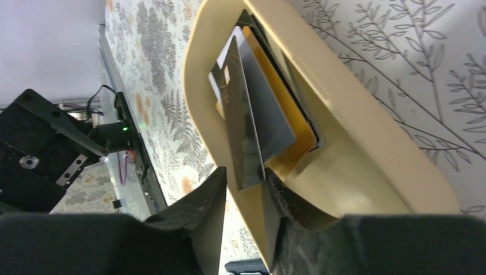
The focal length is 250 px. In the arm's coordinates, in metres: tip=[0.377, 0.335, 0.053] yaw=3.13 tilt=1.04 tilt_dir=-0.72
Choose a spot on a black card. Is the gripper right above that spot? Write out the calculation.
Black card: pixel (243, 132)
Spot straight below the gripper: (244, 170)
Offset right in the image ≈ -0.001 m
Offset up in the image ≈ 0.023 m
Image right, in the arm's axes = (cos(yaw), sin(yaw)) = (cos(3.13), sin(3.13)) = (-1.000, 0.012)
Image up, in the arm's axes = (-sin(yaw), cos(yaw)) = (-0.012, -1.000)
Move = offset right · image right + offset up · image up = -0.001 · (-1.000, 0.012) + 0.023 · (-0.012, -1.000) = (0.001, -0.023) m
Goal = tip + move = (0.377, 0.335) + (0.001, -0.023) = (0.378, 0.312) m
Length of the move = √(0.001² + (-0.023)²) = 0.023 m
Lined up (within 0.02 m)? 0.023 ≥ 0.02, so no
